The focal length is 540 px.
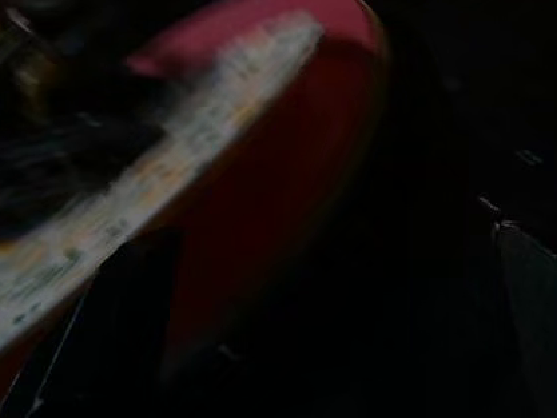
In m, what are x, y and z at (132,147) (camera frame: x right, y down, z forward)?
(-0.064, -0.027, 0.234)

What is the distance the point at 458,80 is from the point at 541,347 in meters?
0.112

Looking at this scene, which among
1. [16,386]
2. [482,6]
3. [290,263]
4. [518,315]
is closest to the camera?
[16,386]

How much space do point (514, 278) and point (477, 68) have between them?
3.92 inches

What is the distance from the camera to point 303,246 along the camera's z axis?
0.494 feet

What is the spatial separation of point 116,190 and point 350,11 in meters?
0.114

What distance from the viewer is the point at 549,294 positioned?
3.36 inches

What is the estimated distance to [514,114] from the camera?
0.154 meters

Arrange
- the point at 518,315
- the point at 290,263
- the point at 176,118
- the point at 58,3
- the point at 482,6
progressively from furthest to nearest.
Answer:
the point at 58,3, the point at 176,118, the point at 482,6, the point at 290,263, the point at 518,315

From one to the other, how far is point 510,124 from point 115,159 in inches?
6.33

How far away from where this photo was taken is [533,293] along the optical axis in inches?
3.59

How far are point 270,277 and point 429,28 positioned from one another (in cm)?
11.8

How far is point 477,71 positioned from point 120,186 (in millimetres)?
141

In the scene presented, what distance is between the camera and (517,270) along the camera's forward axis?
0.317 ft

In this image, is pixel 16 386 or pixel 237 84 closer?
pixel 16 386

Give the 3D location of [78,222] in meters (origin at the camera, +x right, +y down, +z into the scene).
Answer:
(-0.078, 0.005, 0.211)

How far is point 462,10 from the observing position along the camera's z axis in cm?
19.6

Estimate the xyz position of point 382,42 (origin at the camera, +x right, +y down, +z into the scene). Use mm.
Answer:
(33, -54, 168)

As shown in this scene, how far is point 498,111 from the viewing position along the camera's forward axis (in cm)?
15.8

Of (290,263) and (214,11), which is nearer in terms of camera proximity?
(290,263)

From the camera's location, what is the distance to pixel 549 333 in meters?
0.085

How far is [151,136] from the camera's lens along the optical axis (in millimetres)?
235

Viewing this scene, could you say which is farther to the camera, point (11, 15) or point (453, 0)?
point (11, 15)
